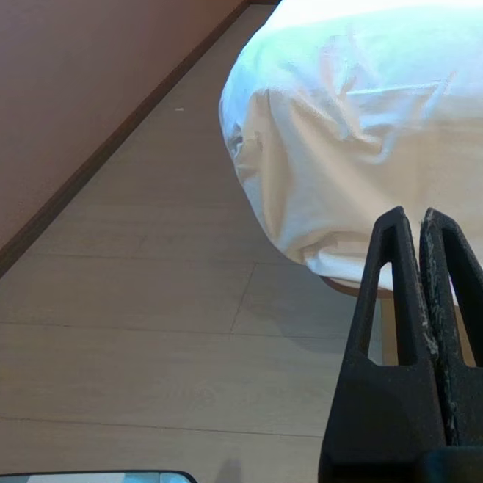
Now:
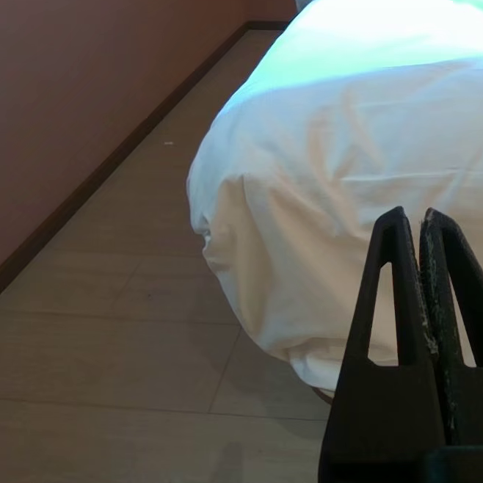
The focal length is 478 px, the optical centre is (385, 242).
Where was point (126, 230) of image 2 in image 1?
[145, 186]
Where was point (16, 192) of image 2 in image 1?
[46, 148]
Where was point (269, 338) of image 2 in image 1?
[286, 237]
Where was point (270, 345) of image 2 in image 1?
[287, 245]
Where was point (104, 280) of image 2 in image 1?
[129, 228]
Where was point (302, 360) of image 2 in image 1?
[315, 258]
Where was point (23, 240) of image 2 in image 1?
[52, 193]
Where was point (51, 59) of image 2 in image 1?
[73, 26]
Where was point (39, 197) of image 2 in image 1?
[65, 155]
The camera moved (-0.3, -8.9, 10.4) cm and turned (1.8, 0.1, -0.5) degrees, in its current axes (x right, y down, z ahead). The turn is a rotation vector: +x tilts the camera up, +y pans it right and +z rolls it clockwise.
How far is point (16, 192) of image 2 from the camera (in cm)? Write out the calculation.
Match in image 1: (46, 148)
Lens distortion: small
Corrected for the turn = (46, 148) rotated by (-1.8, -0.1, 0.5) degrees = (47, 160)
Disparity in y = 160 - 192 = -32 px
Pixels from centre = 160 - 242 = -82 px
Depth = (focal length * move down - pixels from centre * move ahead) / disparity = (478 * (-8.9) - (-82) * 10.4) / (-32) = (-4254.2 - (-852.8)) / (-32) = -3401.4 / (-32) = 106.3 cm
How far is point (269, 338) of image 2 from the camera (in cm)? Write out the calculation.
Match in image 1: (286, 237)
Lens distortion: small
Corrected for the turn = (286, 237) rotated by (-1.8, -0.1, 0.5) degrees = (285, 251)
Disparity in y = 251 - 338 = -87 px
Pixels from centre = 251 - 242 = 9 px
Depth = (focal length * move down - pixels from centre * move ahead) / disparity = (478 * (-8.9) - 9 * 10.4) / (-87) = (-4254.2 - 93.6) / (-87) = -4347.8 / (-87) = 50.0 cm
